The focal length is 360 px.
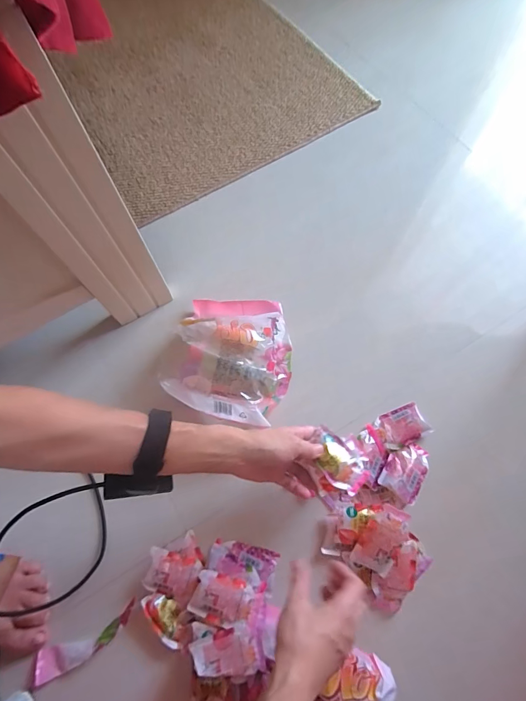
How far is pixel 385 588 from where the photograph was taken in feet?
1.462

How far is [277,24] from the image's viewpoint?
0.830 meters

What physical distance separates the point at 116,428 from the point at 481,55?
1.243 metres

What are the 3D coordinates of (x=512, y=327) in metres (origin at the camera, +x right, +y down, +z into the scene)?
(0.396, -0.037, 0.572)

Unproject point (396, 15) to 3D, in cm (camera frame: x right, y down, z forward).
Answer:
(36.9, -92.6, 99.8)

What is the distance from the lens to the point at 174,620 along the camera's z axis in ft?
1.457

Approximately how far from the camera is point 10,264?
41.6cm

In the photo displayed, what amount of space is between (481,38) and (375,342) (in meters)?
0.930

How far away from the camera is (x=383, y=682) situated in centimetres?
37.2

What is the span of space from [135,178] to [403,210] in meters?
0.509

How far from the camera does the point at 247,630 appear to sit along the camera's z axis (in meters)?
0.416

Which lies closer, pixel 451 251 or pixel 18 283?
pixel 18 283

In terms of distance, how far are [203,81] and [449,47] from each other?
68.6 cm

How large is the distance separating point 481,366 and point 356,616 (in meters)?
0.393

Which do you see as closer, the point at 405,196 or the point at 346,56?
the point at 405,196

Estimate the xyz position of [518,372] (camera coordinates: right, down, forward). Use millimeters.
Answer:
(386, 33, 546)

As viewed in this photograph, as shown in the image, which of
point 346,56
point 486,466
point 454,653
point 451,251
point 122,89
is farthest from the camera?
point 346,56

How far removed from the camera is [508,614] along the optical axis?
0.439m

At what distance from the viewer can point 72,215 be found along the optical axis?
1.357 feet

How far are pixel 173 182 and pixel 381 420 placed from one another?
571 mm

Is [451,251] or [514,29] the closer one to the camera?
[451,251]

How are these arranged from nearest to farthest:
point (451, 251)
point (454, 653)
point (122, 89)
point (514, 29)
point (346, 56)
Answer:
point (454, 653)
point (451, 251)
point (122, 89)
point (514, 29)
point (346, 56)

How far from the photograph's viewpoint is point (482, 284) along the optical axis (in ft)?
1.972
